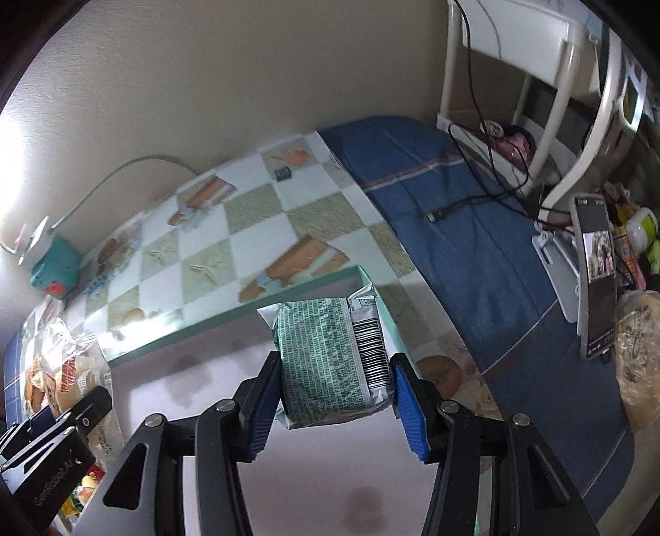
Query: Please report how much more distance separates the camera from the surface at (482, 127) than from the surface at (387, 214). Use meters.
Result: 0.115
Query: Estimate how far from the lens the surface at (213, 97) is. Use meters.
Result: 0.235
Query: Please tell me the depth of the surface at (363, 358) as seen from the camera. Use meters.
Result: 0.108
